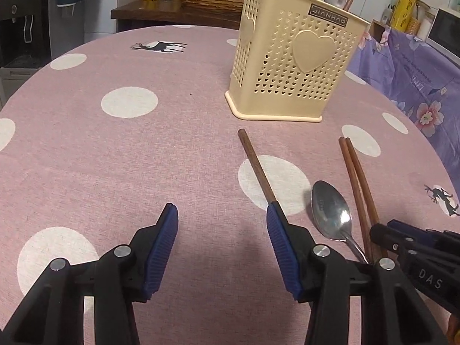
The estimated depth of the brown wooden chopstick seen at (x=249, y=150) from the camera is 8.8 in.
